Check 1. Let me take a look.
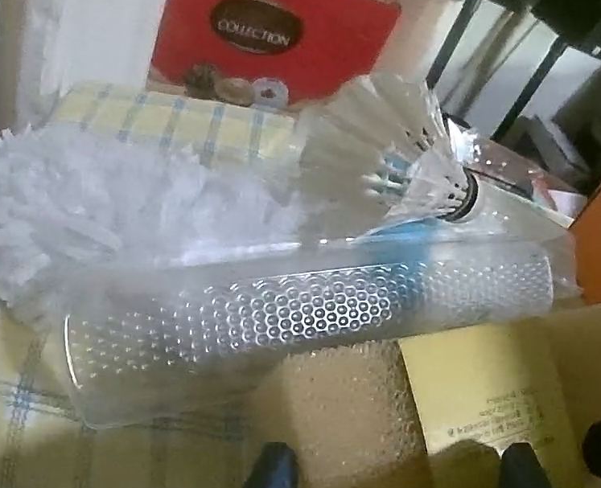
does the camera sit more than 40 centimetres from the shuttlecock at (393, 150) no
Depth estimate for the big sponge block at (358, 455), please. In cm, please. The z-distance from the camera to the big sponge block at (358, 455) is 10.7 centimetres.
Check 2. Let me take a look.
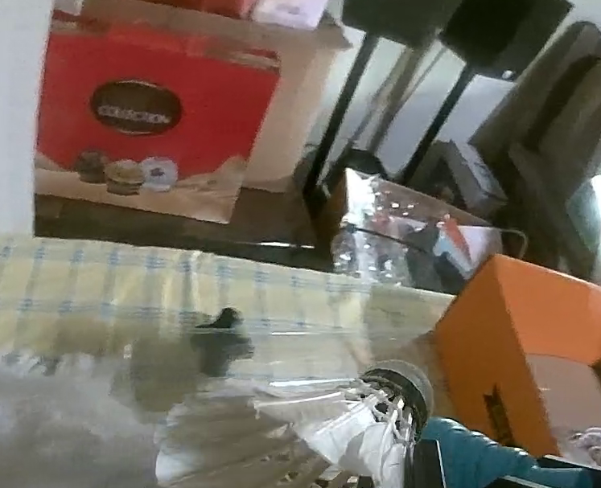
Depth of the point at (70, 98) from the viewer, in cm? The z-distance from the camera to the point at (70, 98) is 54.6 centimetres.
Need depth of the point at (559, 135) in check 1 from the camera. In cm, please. Measured from the camera, the point at (559, 135) in check 1 is 101.9 centimetres away.
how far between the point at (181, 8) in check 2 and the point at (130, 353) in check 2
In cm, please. Between the point at (181, 8) in check 2 and the point at (130, 353) in check 2, the distance is 46.1 centimetres.
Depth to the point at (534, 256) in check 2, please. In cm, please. The camera is separated from the point at (534, 256) in check 2 by 83.0 centimetres.
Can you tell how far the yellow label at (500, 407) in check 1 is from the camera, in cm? The distance from the camera to the yellow label at (500, 407) in check 1 is 11.7 centimetres.
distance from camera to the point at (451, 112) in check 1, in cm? Looking through the camera, the point at (451, 112) in check 1 is about 115.9 centimetres away.
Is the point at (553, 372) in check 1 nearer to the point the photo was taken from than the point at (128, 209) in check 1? yes
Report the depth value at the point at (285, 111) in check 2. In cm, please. The range from the camera to the point at (285, 111) in check 2 is 70.7 centimetres.
